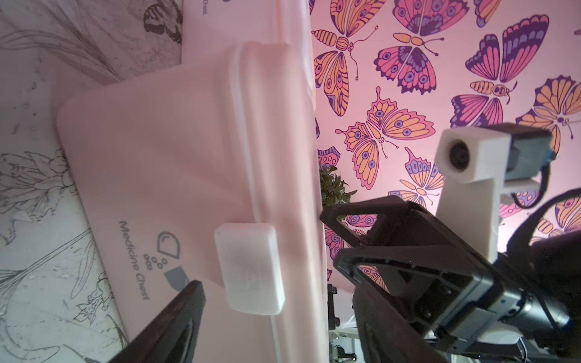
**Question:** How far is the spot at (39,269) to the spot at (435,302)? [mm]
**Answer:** 245

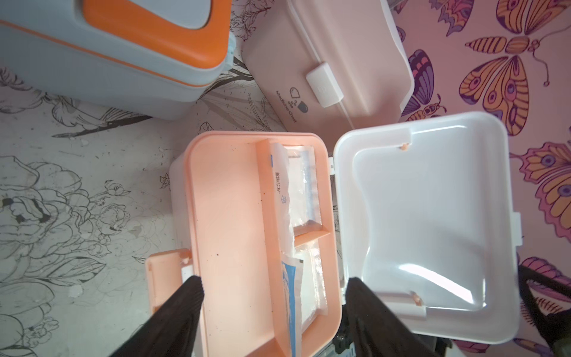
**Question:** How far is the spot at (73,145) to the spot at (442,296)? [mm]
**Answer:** 419

